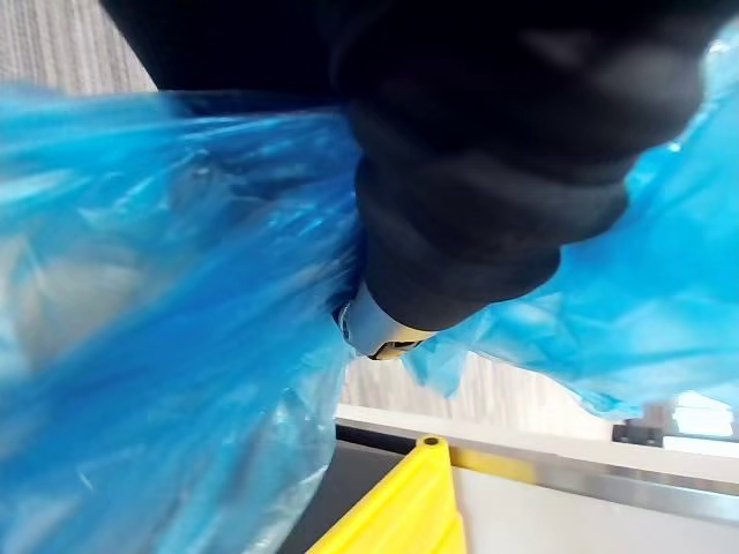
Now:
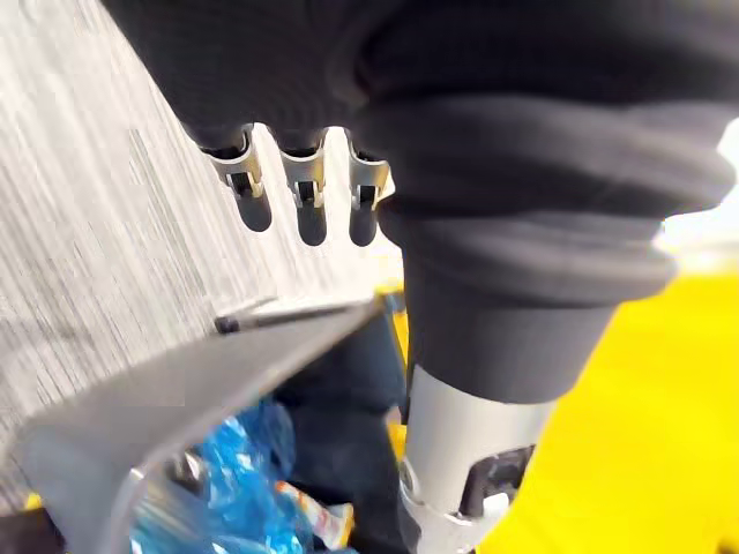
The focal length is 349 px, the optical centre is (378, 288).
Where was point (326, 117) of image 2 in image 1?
moved
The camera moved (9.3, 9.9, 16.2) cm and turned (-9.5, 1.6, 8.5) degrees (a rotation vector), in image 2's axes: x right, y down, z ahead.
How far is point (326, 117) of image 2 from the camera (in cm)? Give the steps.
Match in image 1: it moved, so can't triangulate
Depth ≈ 7.4 cm
